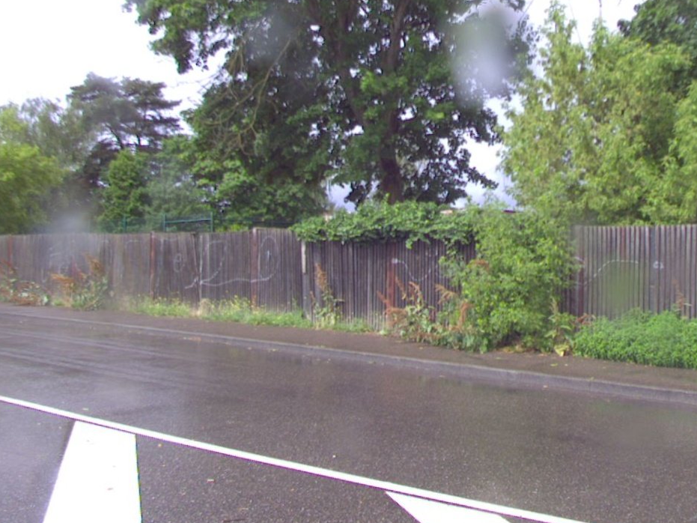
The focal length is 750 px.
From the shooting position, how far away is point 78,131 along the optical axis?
251 ft

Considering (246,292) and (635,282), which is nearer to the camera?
(635,282)

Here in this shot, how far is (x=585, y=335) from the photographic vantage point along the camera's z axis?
11.2 m

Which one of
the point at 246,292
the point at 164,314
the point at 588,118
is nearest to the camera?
the point at 588,118

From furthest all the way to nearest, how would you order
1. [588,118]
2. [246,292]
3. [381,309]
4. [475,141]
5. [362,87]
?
[475,141] > [362,87] > [246,292] > [381,309] > [588,118]

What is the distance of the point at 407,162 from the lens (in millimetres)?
28341

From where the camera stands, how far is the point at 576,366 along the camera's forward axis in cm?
1110

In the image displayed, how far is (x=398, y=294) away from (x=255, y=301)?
4.09 m

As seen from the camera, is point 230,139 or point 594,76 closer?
point 594,76

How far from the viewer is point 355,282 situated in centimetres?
1525

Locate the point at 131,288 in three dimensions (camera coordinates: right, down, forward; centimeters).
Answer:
(-569, 67, 2065)

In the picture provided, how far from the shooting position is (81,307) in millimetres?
21565

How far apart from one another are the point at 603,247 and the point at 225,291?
371 inches

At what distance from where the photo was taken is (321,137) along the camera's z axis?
28706mm

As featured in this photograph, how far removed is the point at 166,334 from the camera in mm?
15227

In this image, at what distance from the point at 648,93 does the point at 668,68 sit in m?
0.59

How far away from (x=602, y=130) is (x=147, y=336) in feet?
32.2

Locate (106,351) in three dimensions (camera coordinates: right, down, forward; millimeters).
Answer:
(-6453, 2323, 21135)

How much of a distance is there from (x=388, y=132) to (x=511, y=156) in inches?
365

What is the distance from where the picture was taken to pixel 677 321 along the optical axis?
34.8ft

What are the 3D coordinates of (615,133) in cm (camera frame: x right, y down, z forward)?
(491, -228, 1321)

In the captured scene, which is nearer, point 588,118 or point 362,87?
point 588,118

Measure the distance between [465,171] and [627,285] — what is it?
53.0 ft
